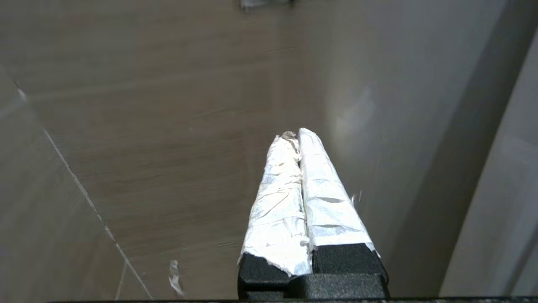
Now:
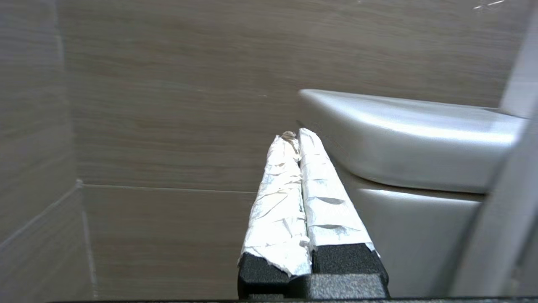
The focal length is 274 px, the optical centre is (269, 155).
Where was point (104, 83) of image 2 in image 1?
out of view
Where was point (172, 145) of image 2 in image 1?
[117, 23]
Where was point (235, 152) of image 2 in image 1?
[199, 18]
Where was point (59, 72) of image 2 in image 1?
out of view
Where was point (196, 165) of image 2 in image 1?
[157, 44]
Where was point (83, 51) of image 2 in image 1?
out of view
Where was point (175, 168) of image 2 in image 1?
[132, 53]
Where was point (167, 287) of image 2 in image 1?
[170, 196]
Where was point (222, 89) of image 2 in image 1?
out of view
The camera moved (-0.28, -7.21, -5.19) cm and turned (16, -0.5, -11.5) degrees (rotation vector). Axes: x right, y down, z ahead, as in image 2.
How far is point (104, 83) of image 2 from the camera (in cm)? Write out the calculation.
Same point in image 1: out of view, so can't triangulate
Depth ≈ 33.9 cm
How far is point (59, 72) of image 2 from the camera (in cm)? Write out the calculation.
Same point in image 1: out of view, so can't triangulate
Depth ≈ 32.1 cm
